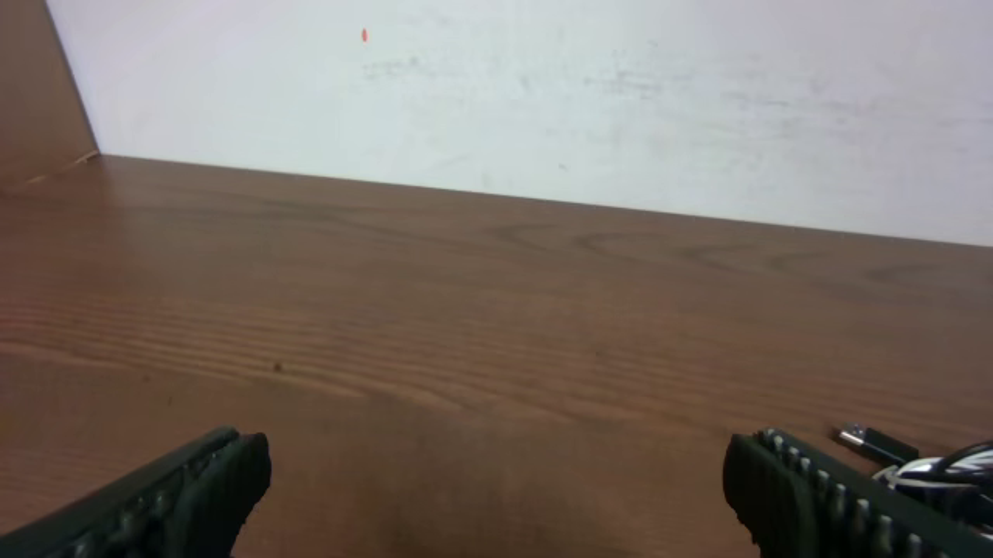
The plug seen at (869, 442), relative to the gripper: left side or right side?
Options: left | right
right
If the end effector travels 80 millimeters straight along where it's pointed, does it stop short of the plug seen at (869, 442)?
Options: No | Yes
Yes
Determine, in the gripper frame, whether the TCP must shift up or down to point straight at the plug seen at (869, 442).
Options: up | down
down
